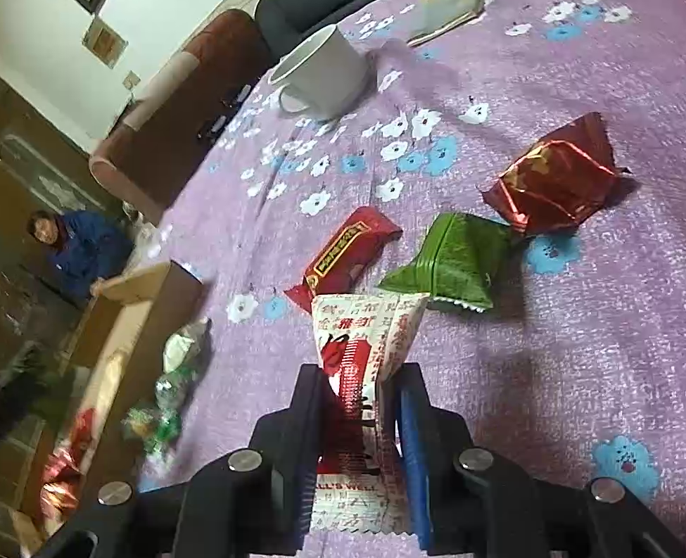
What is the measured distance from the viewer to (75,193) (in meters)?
2.897

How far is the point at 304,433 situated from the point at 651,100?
20.0cm

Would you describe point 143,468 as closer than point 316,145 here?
Yes

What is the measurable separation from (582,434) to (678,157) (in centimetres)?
11.5

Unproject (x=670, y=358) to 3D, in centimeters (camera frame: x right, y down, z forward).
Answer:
(9.9, 2.5, 10.2)

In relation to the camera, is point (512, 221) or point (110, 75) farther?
point (110, 75)

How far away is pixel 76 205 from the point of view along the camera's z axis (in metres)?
2.895

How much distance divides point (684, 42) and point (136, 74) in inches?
109.08

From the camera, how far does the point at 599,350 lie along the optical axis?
0.402ft

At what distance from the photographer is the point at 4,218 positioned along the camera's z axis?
2.425 metres

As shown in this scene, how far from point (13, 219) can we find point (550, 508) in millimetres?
3492

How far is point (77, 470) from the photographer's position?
12.14 inches

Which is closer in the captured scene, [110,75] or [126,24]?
[126,24]

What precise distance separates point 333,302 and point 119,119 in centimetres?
151.9

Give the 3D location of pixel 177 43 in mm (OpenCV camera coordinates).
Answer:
(-906, -1252, 1959)

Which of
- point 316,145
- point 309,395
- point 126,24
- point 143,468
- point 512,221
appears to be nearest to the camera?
point 309,395

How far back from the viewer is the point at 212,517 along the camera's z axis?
64 mm

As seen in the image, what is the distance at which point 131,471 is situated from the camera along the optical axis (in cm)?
27.9

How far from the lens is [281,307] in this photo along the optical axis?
260 millimetres

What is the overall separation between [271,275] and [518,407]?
0.641ft

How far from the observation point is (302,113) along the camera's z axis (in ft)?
1.217

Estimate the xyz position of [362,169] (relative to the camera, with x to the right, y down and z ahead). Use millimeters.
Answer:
(13, -73, 282)

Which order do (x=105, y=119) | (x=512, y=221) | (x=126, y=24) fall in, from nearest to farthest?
(x=512, y=221) < (x=126, y=24) < (x=105, y=119)
